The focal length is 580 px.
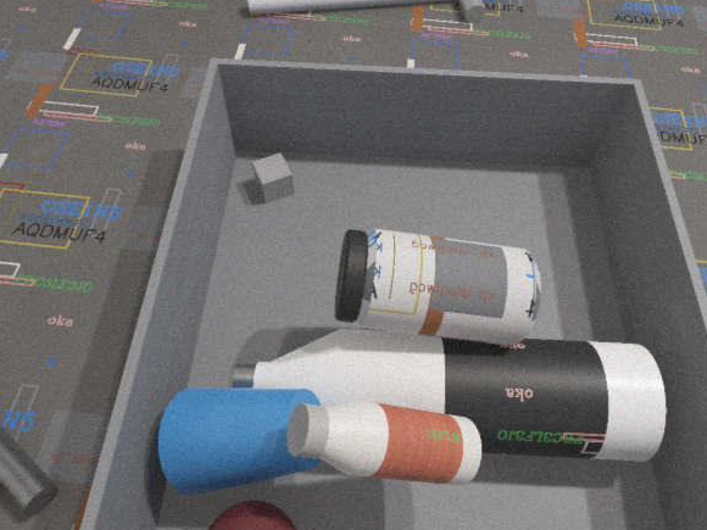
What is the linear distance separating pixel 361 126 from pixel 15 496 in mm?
435

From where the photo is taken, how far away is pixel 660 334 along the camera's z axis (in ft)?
1.511

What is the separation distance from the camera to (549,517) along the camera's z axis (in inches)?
17.50

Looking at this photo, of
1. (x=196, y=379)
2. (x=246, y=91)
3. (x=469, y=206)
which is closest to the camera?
(x=196, y=379)

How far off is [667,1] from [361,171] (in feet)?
1.733

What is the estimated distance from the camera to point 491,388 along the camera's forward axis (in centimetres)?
40.7

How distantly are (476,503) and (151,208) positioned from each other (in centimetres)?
41.4

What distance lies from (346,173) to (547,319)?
0.254 metres

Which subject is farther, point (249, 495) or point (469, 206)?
point (469, 206)

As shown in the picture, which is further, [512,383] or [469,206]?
[469,206]

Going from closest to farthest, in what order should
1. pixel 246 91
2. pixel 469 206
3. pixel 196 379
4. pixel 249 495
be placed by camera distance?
pixel 249 495
pixel 196 379
pixel 246 91
pixel 469 206

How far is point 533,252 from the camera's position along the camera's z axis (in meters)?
0.569

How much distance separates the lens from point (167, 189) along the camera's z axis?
609 millimetres

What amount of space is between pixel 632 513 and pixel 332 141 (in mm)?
435

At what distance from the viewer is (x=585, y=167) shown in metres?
0.626

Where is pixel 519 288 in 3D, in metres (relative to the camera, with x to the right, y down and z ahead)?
(0.113, 0.016, 0.391)

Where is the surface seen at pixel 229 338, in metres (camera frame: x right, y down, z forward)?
(-0.110, 0.065, 0.519)

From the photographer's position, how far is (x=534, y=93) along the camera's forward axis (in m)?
0.542

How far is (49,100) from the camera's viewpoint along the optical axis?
674mm

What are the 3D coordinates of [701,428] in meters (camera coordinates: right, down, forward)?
(0.242, 0.113, 0.400)

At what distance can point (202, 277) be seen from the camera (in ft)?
1.721

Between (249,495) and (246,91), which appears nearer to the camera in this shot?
(249,495)

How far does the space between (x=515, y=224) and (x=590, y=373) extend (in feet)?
0.691
